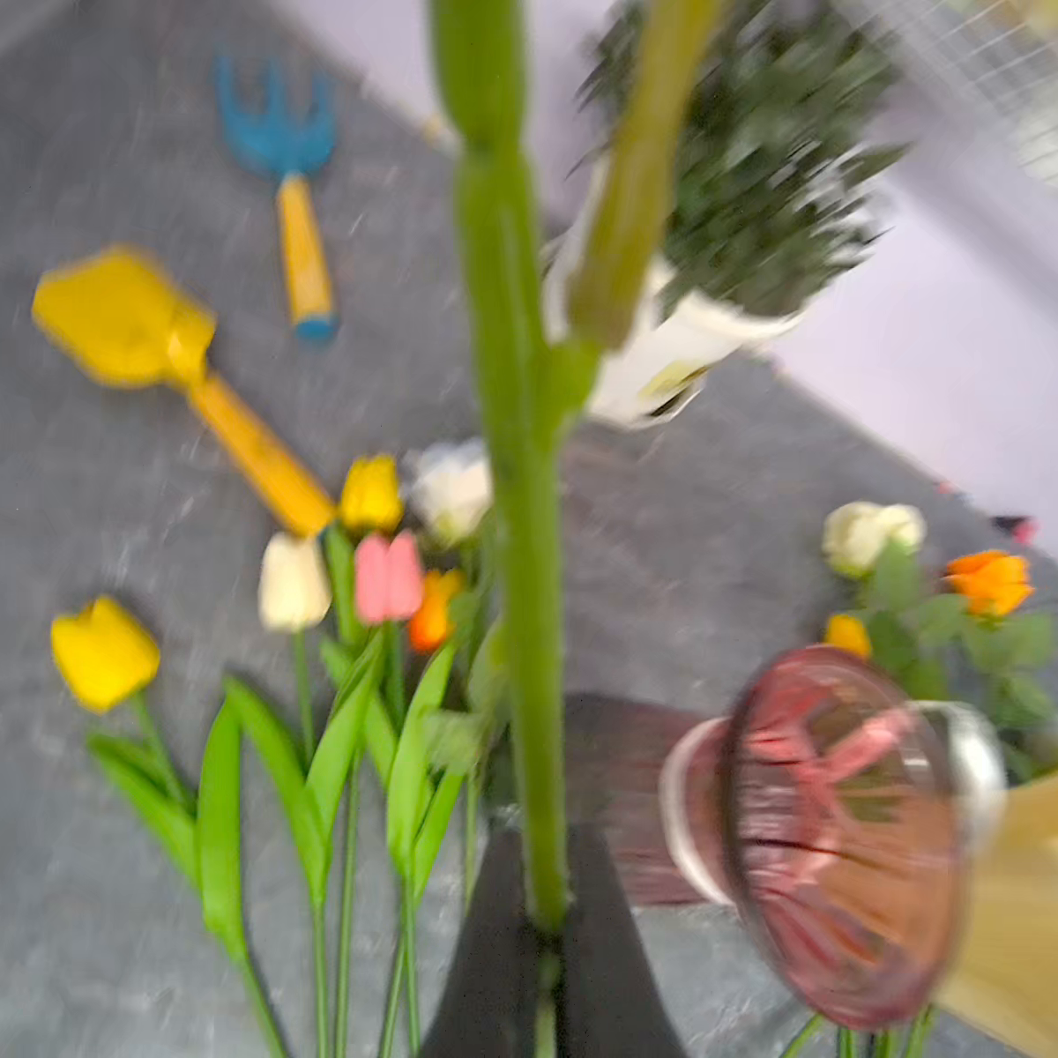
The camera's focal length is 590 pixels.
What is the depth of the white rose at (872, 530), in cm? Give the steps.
True size ≈ 8.4 cm
Edges: (825, 554), (916, 509)
Apparent size = √((916 − 825)² + (554 − 509)²) = 102 px
Distance = focal length × true size ÷ apparent size = 590 × 8.4 ÷ 102 = 48.6 cm
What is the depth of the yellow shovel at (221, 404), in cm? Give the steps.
True size ≈ 18.6 cm
Edges: (61, 267), (328, 497)
Apparent size = √((328 − 61)² + (497 − 267)²) = 352 px
Distance = focal length × true size ÷ apparent size = 590 × 18.6 ÷ 352 = 31.2 cm
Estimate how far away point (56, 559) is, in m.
0.298
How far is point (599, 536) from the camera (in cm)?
43.6
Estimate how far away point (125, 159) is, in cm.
37.3
